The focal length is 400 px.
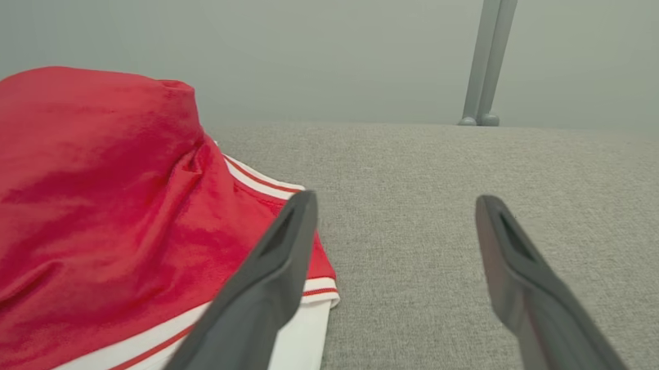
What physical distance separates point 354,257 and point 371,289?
27 millimetres

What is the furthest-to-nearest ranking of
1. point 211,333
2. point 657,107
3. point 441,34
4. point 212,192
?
point 657,107 → point 441,34 → point 212,192 → point 211,333

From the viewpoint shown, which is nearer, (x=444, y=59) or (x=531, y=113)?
(x=444, y=59)

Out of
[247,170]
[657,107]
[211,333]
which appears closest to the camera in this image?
[211,333]

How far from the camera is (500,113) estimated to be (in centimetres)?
76.2

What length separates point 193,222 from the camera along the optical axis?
0.824ft

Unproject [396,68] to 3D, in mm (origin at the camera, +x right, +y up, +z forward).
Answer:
(118, 207, 695)

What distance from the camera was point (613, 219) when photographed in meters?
0.280

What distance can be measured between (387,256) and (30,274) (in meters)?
0.179

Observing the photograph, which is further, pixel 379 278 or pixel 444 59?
pixel 444 59

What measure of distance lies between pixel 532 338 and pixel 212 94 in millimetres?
720

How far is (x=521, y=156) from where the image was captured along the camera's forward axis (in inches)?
14.51

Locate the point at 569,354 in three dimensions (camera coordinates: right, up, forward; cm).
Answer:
(3.9, -2.8, 6.0)

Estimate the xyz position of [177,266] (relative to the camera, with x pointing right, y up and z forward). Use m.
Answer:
(-0.083, -0.046, 0.234)

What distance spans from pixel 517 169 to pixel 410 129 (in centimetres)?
12.9

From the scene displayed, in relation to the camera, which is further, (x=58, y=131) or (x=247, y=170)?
(x=247, y=170)

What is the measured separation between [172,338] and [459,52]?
25.35 inches

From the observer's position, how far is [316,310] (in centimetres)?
21.7

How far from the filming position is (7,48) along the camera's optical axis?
0.676 m

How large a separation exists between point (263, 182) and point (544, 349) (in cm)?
25.1

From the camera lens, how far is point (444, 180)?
0.325 m

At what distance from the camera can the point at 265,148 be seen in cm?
37.9

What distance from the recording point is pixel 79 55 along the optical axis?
684mm
